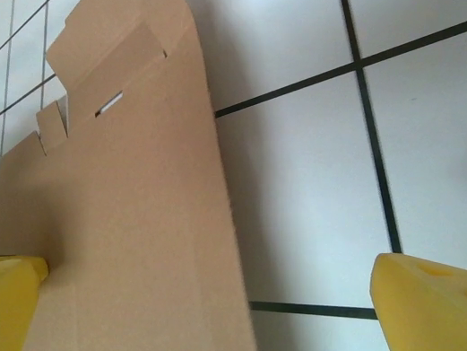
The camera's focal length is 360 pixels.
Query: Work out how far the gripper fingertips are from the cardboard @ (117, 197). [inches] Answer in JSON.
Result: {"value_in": 6.4}
